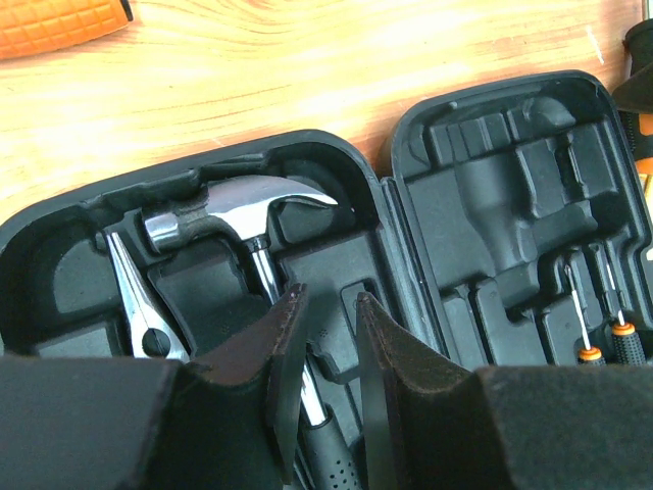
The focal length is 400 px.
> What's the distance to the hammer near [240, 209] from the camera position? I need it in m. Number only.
0.157
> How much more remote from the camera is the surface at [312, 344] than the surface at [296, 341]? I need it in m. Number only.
0.052
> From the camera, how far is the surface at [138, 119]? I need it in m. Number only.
0.165
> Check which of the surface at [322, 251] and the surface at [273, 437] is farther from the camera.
surface at [322, 251]
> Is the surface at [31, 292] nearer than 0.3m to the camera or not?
yes
